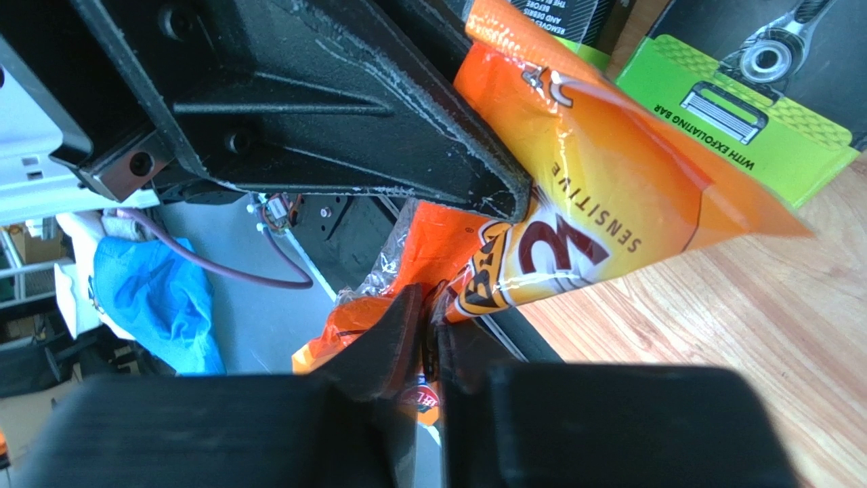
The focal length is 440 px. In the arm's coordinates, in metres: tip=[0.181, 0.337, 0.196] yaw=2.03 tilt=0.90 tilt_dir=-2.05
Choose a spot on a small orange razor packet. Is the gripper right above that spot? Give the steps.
Small orange razor packet: pixel (600, 193)
Where the gripper would land: (593, 223)
Offset right in the picture ≈ 0.065 m
Offset up in the picture ≈ 0.038 m
Picture right, in the arm's axes = (cos(yaw), sin(yaw)) = (cos(2.03), sin(2.03)) = (-0.443, 0.896)
Picture up, in the arm's axes = (-sin(yaw), cos(yaw)) = (-0.896, -0.443)
Move = offset right × picture right + offset up × picture up = 0.065 × (-0.443, 0.896) + 0.038 × (-0.896, -0.443) = (-0.063, 0.041) m
Goal = tip + move = (0.181, 0.337) + (-0.063, 0.041) = (0.118, 0.378) m
Distance to move = √((-0.063)² + 0.041²) = 0.075 m
Lined up (within 0.02 m)? 0.075 ≥ 0.02, so no
